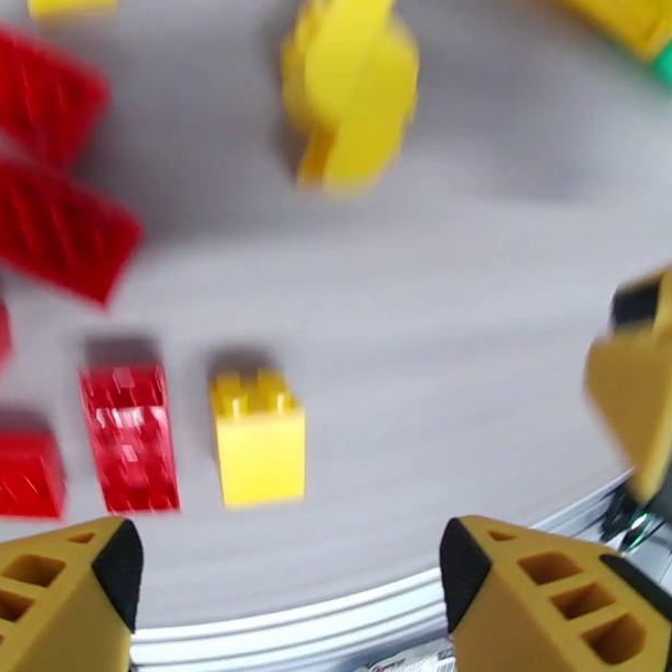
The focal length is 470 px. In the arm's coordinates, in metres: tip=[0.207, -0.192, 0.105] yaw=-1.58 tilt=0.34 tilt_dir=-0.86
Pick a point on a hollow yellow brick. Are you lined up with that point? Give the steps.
Hollow yellow brick: at (256, 413)
Where the gripper would land: (229, 419)
Gap right in the picture: about 0.010 m
Gap up in the picture: about 0.001 m
Picture right, in the arm's axes = (cos(yaw), sin(yaw)) = (cos(-1.58), sin(-1.58)) = (-0.009, -1.000)
Picture up, in the arm's axes = (-sin(yaw), cos(yaw)) = (1.000, -0.009)
Move = gap right * picture right + gap up * picture up = 0.010 * (-0.009, -1.000) + 0.001 * (1.000, -0.009) = (0.001, -0.010) m
Goal = tip + move = (0.207, -0.192) + (0.001, -0.010) = (0.208, -0.202) m
Distance to move = sqrt(0.001^2 + (-0.010)^2) = 0.010 m
Lined up (within 0.02 m)? 0.010 < 0.02, so yes
